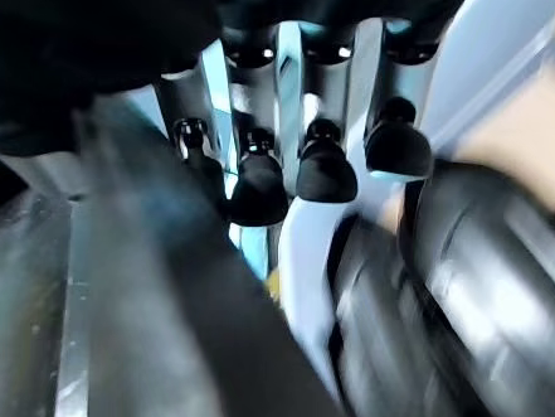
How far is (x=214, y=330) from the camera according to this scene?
0.207 ft

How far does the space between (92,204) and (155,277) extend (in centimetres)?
2.3

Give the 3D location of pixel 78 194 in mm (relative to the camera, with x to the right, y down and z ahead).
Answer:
(-42, -3, 85)

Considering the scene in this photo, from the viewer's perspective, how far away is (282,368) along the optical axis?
0.060 meters

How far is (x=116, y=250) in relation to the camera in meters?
0.074

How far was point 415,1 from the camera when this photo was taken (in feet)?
0.234

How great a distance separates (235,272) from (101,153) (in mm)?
38

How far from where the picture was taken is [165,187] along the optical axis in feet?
0.277

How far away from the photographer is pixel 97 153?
0.083 meters

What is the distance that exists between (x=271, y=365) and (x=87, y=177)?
2.12 inches

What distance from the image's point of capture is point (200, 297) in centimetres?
6.7

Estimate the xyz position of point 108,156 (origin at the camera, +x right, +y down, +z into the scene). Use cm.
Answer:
(-3.5, -1.1, 8.3)

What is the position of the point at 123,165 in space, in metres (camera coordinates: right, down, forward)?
(-0.032, -0.009, 0.084)

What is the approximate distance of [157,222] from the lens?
0.079 m

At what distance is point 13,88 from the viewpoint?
63 mm

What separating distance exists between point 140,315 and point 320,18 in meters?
0.060
